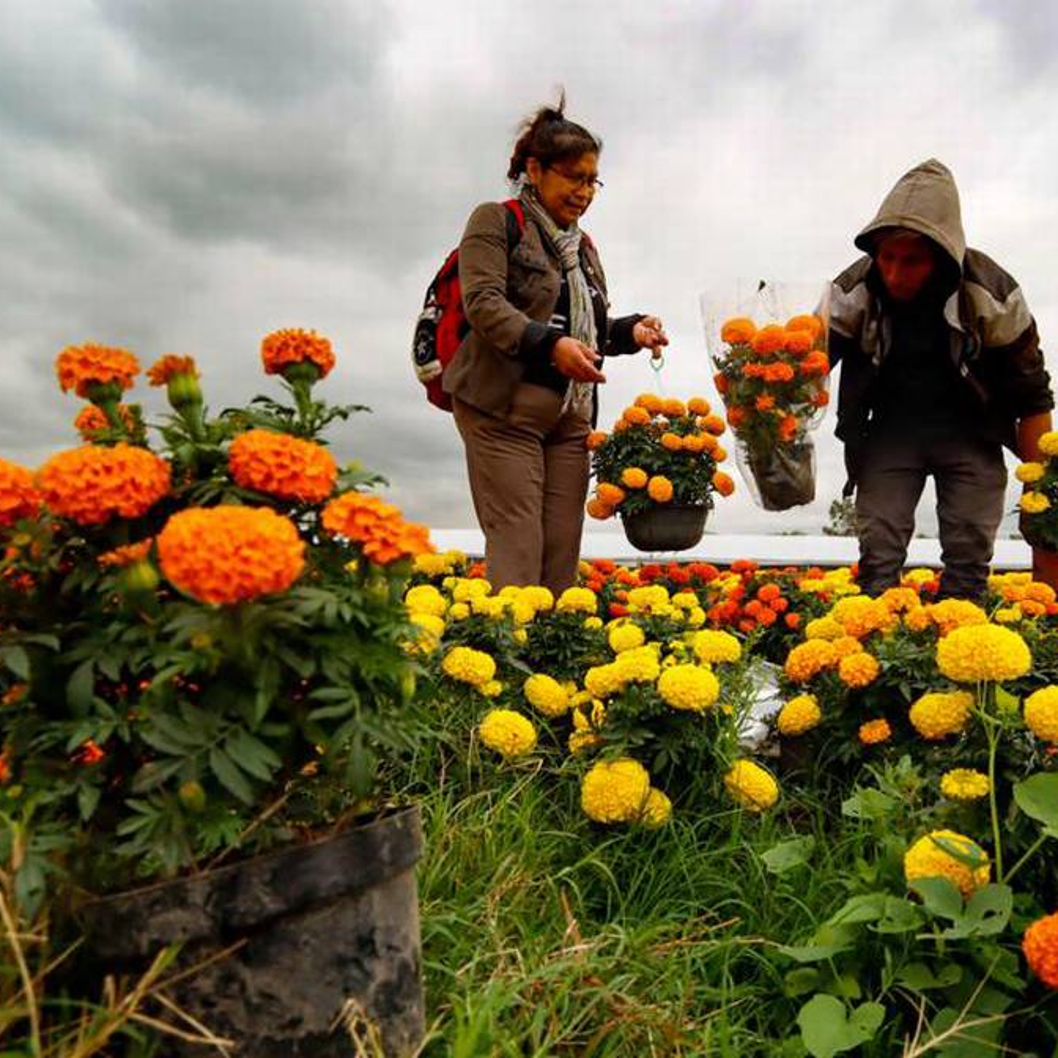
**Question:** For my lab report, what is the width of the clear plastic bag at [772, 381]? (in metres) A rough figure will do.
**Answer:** Approximately 0.3 m.

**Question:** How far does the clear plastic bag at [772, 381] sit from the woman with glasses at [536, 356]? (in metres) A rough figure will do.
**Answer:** Approximately 0.6 m.

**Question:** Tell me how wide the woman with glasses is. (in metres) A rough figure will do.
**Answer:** Approximately 0.5 m.

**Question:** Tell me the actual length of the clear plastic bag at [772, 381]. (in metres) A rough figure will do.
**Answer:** Approximately 0.6 m.

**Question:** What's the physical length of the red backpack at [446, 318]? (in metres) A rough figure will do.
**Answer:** Approximately 0.5 m.

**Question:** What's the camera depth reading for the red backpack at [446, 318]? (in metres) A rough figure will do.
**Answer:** Approximately 2.7 m.

